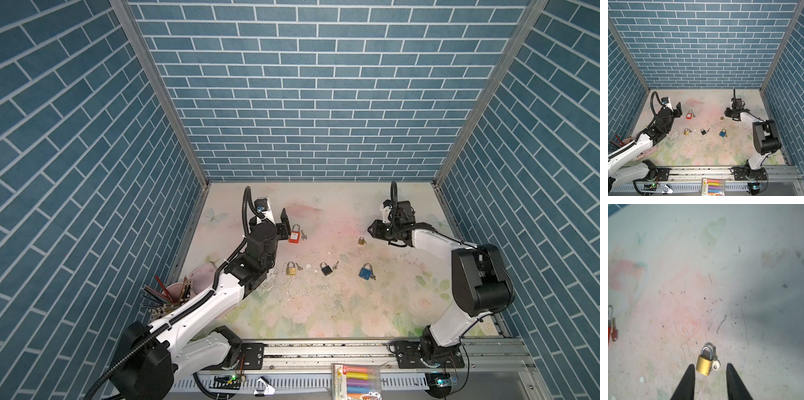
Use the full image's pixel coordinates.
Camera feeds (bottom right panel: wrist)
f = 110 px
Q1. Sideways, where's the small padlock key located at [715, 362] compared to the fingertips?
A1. 1.1 cm right.

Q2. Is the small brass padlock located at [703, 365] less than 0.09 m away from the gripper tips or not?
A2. Yep

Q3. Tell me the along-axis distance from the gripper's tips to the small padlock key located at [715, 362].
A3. 4.6 cm.

